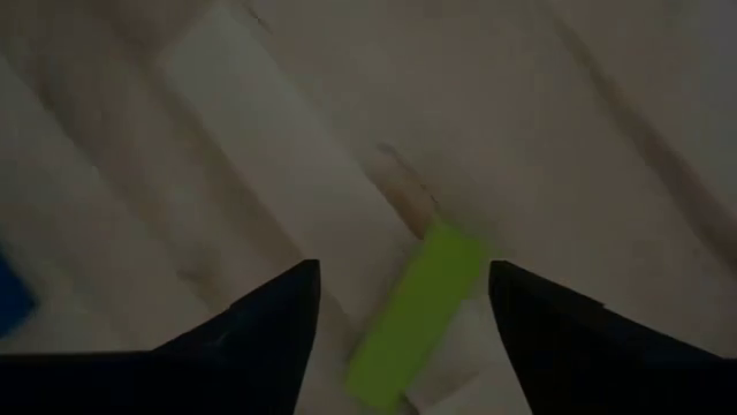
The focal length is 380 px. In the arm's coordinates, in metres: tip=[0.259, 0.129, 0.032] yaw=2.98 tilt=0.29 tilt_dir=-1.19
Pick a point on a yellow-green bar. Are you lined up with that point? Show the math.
Yellow-green bar: at (417, 311)
Spot straight below the gripper: (414, 243)
Error right in the image ≈ 0.002 m
Error up in the image ≈ -0.024 m
Image right, in the arm's axes = (cos(yaw), sin(yaw)) = (cos(2.98), sin(2.98)) = (-0.987, 0.161)
Image up, in the arm's axes = (-sin(yaw), cos(yaw)) = (-0.161, -0.987)
Move = error right × image right + error up × image up = 0.002 × (-0.987, 0.161) + (-0.024) × (-0.161, -0.987) = (0.002, 0.024) m
New position = tip + move = (0.259, 0.129) + (0.002, 0.024) = (0.261, 0.153) m
Length of the move = √(0.002² + 0.024²) = 0.024 m
Lined up (within 0.02 m)? 0.024 ≥ 0.02, so no
